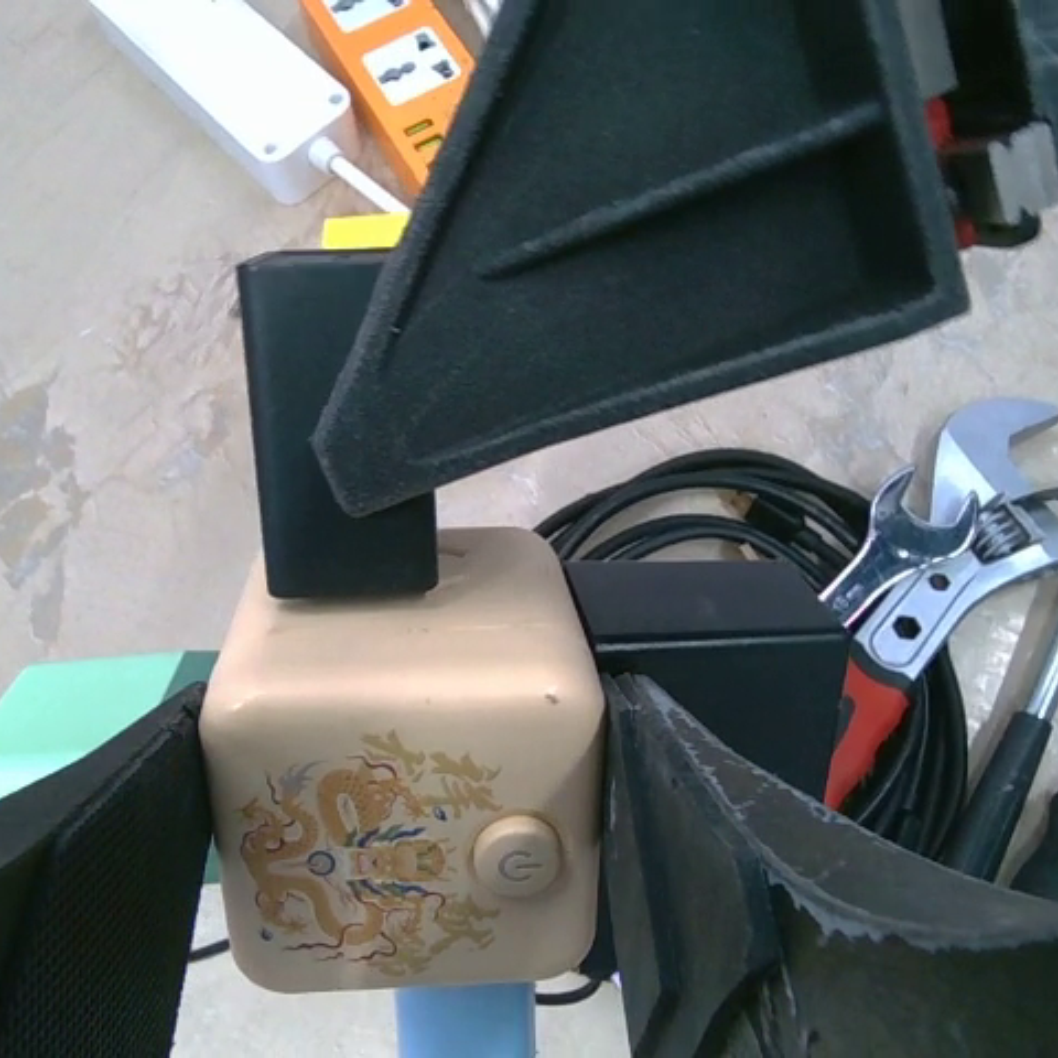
Input: If the arm swaps the places of the plug at pixel [236, 76] and the beige socket cube at pixel [404, 710], which way does the beige socket cube at pixel [404, 710] travel in the image, right or left? Return JSON.
Output: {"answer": "left"}
Input: If a robot cleared objects in order of distance from the camera, farthest first, would the plug at pixel [236, 76] be cleared before the beige socket cube at pixel [404, 710]? Return JSON.
Output: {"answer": "yes"}
Input: If the robot clears objects from left to right in the image, which does it pick first, the beige socket cube at pixel [404, 710] or the plug at pixel [236, 76]? Return JSON.
Output: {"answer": "the plug"}
Input: By the rule that equal-sized things look smaller with distance, which of two equal-sized objects at these positions would seem smallest, the plug at pixel [236, 76] or the beige socket cube at pixel [404, 710]? Return JSON.
Output: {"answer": "the plug"}
